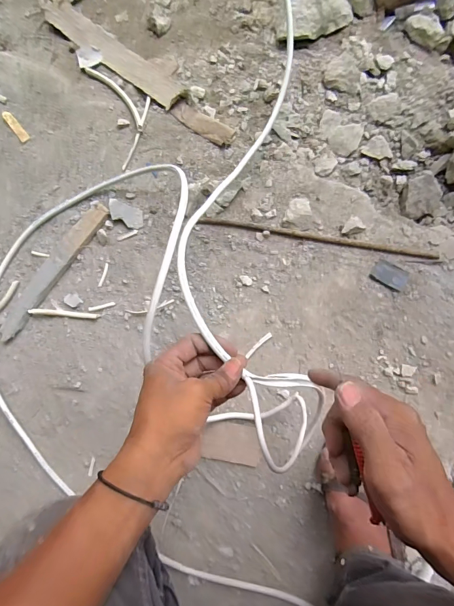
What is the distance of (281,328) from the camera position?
0.551 m

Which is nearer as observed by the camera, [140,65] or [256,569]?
[256,569]

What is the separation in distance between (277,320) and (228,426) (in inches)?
6.85

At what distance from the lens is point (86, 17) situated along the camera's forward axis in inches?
24.27

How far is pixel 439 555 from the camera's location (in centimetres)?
23.6

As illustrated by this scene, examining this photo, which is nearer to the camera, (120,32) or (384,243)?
(384,243)

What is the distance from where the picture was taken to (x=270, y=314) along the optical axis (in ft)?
1.809

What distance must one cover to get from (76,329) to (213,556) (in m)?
0.398

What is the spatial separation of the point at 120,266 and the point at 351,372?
1.271 ft

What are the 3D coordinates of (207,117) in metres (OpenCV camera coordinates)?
(-0.031, -0.285, 0.559)

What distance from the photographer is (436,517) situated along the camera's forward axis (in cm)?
23.5

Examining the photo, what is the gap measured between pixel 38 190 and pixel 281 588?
71.2cm

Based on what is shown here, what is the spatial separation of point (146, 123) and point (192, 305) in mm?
369

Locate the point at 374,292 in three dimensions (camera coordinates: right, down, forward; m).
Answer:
(0.219, -0.015, 0.540)

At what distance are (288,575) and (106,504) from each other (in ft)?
1.291

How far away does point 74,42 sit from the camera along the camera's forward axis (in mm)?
613

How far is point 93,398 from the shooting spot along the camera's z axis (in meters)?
0.568

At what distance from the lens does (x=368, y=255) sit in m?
0.542

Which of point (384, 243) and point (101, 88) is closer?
point (384, 243)

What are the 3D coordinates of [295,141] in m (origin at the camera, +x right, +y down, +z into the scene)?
(0.106, -0.250, 0.564)

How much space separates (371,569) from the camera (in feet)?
1.367
